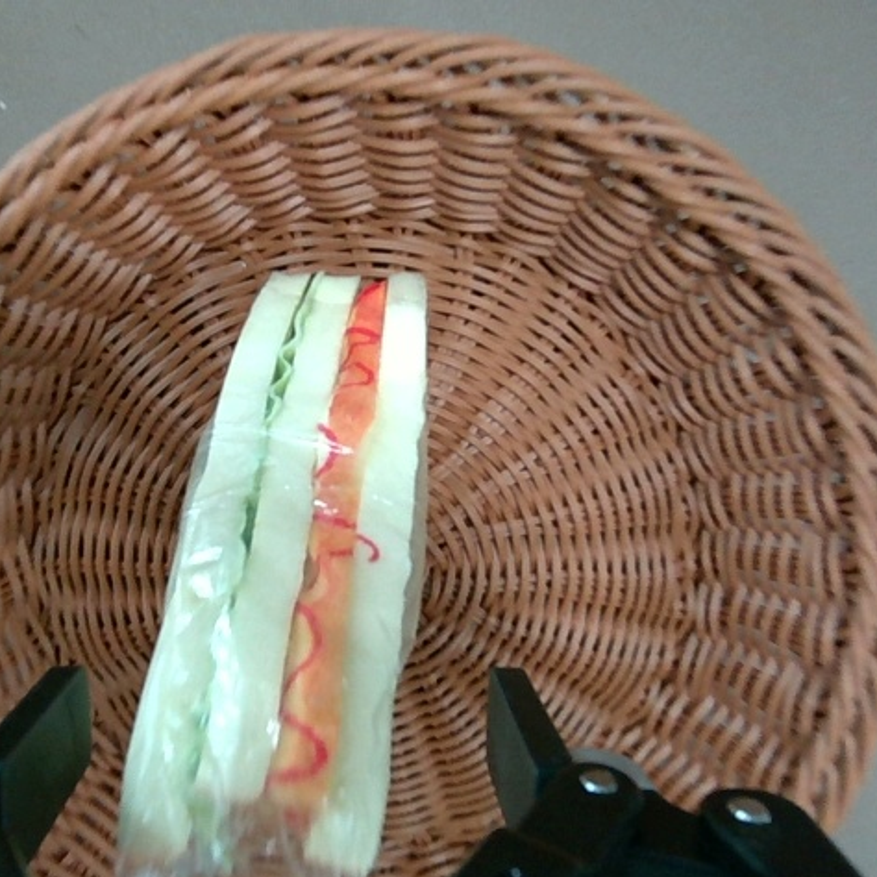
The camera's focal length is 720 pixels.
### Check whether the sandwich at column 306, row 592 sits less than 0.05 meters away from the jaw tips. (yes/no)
yes

